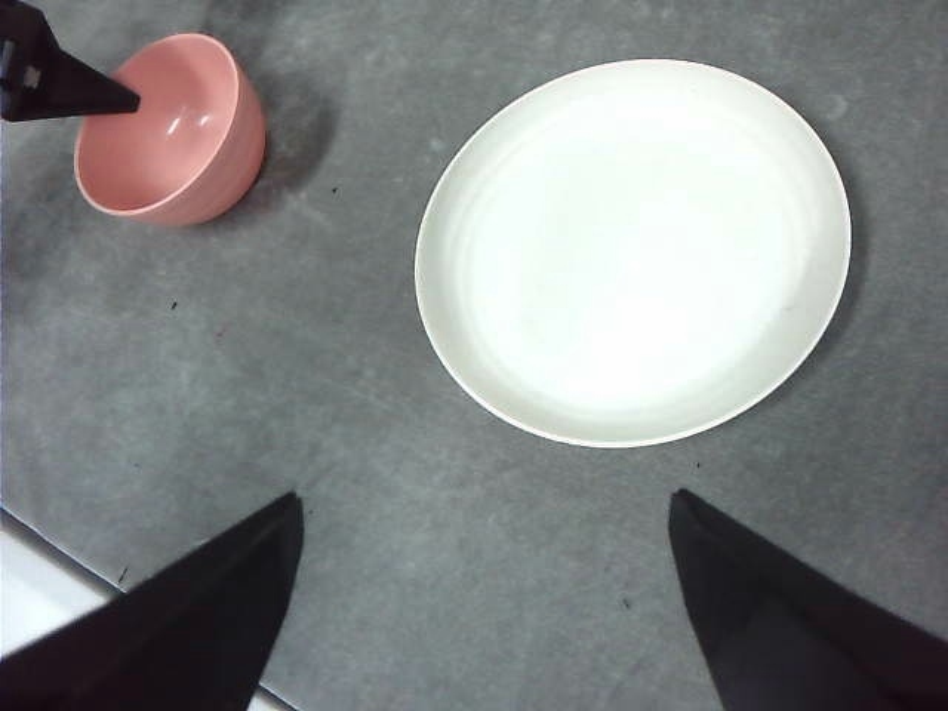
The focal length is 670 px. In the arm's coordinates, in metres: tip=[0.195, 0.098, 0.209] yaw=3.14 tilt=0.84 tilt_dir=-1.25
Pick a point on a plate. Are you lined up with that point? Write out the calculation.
Plate: at (636, 252)
Going straight down, the gripper lands at: (633, 593)
Error right in the picture ≈ 0.016 m
Error up in the picture ≈ 0.161 m
Picture right, in the arm's axes = (cos(yaw), sin(yaw)) = (cos(3.14), sin(3.14)) = (-1.000, 0.002)
Picture up, in the arm's axes = (-sin(yaw), cos(yaw)) = (-0.002, -1.000)
Move = error right × picture right + error up × picture up = 0.016 × (-1.000, 0.002) + 0.161 × (-0.002, -1.000) = (-0.016, -0.161) m
Goal = tip + move = (0.195, 0.098) + (-0.016, -0.161) = (0.179, -0.063) m
Length of the move = √((-0.016)² + (-0.161)²) = 0.162 m
Lined up (within 0.02 m)? 0.162 ≥ 0.02, so no
